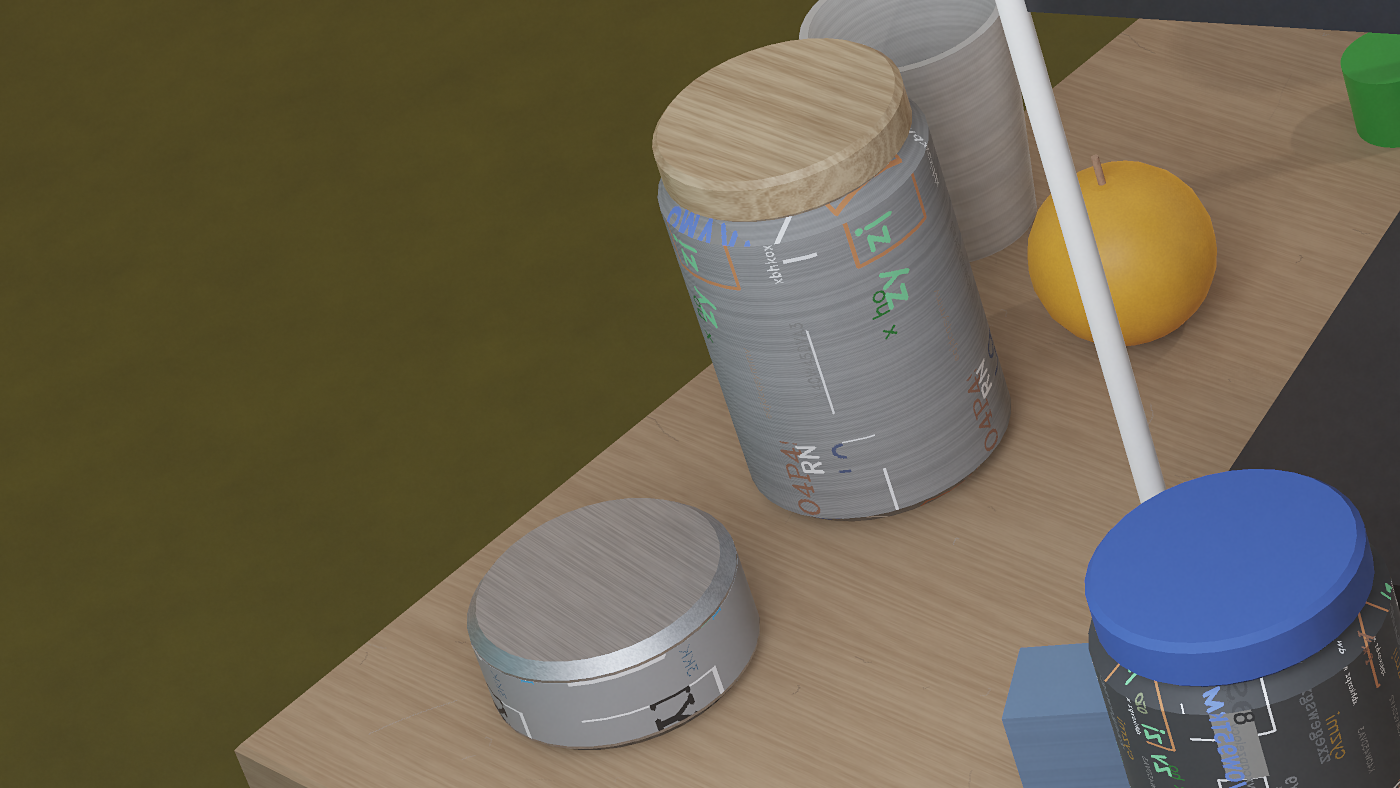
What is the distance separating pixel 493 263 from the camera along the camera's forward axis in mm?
3180

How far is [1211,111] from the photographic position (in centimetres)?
179.5

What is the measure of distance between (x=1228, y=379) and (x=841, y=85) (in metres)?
0.159

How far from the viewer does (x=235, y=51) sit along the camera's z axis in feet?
11.384

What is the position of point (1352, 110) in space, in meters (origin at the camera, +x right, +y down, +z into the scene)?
(0.214, -0.093, 1.755)

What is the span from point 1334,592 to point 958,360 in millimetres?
280

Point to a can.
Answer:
(613, 623)

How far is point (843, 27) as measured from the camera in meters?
1.762

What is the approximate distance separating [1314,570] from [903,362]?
263 mm

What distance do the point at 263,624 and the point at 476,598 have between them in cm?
133.5

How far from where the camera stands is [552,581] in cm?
162.3

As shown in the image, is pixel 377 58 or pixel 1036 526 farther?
pixel 377 58

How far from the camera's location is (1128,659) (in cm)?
139.5

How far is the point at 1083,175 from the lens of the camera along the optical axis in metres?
1.686

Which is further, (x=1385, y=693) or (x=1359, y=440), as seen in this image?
(x=1359, y=440)

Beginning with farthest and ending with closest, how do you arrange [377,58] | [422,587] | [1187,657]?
[377,58], [422,587], [1187,657]

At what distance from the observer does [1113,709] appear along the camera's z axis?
1414 millimetres

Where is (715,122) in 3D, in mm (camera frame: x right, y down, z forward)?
(5, -82, 1622)
